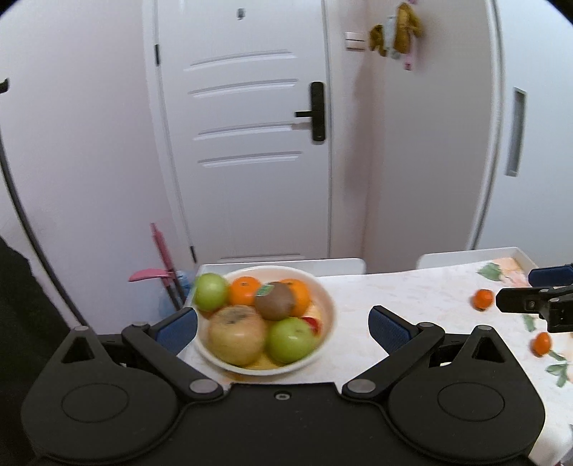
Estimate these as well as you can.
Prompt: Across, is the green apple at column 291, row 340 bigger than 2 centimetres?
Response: Yes

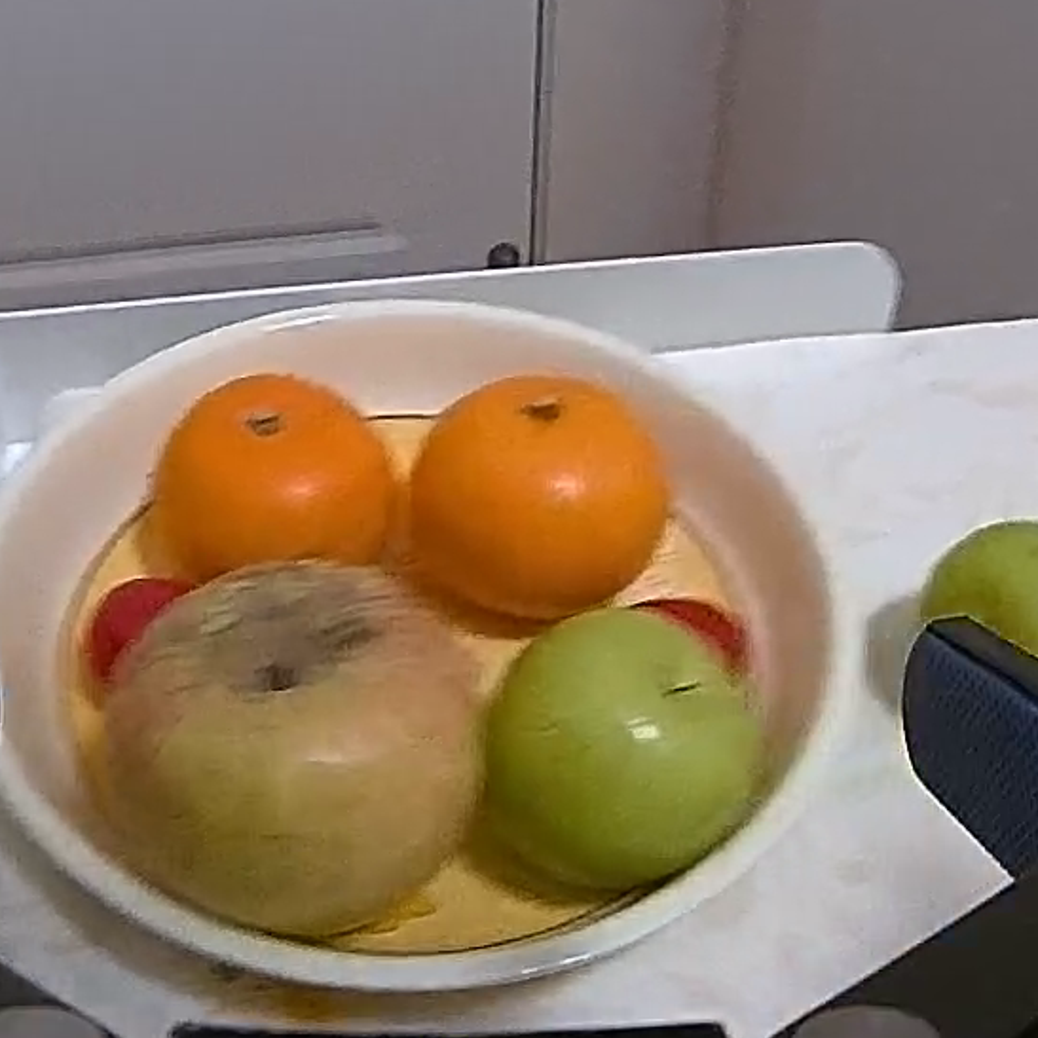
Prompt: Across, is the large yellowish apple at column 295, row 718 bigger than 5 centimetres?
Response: Yes

